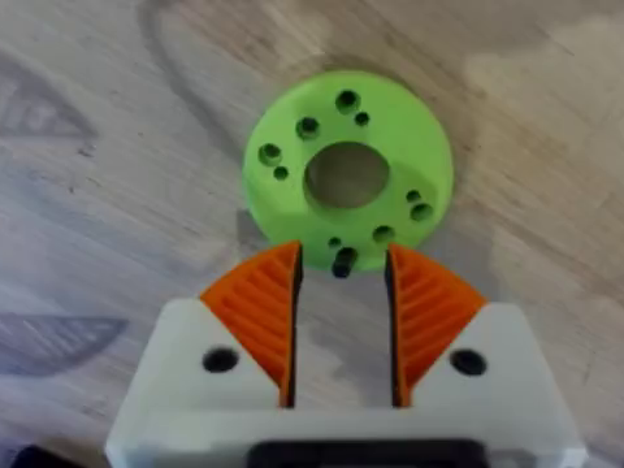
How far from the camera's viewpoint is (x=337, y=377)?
0.916 feet

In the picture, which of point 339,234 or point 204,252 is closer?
point 339,234

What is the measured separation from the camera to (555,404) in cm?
10.6

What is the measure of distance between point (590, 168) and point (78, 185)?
9.32 inches

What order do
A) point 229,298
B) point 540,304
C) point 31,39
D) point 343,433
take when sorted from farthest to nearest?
point 540,304 → point 31,39 → point 229,298 → point 343,433

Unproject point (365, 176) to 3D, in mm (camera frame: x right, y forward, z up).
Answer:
(24, 209, 26)

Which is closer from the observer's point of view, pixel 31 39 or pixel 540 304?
pixel 31 39

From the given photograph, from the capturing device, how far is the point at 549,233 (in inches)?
9.09

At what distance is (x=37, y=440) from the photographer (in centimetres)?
30.7

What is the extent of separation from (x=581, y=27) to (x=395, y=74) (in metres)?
0.077

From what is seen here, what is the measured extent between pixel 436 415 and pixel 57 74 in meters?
0.196

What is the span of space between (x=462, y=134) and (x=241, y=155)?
0.099 metres

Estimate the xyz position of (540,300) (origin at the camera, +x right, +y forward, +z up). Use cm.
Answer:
(12.2, 25.0, -3.6)

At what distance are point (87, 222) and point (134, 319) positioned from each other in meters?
0.059

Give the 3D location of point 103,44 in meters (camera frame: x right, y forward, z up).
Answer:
(-0.084, 0.195, 0.077)

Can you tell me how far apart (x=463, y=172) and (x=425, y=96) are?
40 mm

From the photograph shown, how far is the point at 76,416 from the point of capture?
0.974ft

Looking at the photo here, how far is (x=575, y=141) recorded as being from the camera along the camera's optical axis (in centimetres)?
20.8

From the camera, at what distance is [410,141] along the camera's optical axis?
0.647 feet

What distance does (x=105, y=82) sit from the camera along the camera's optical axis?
201mm

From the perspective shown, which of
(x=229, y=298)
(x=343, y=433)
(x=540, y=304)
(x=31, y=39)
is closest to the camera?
(x=343, y=433)

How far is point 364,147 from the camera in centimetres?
20.4
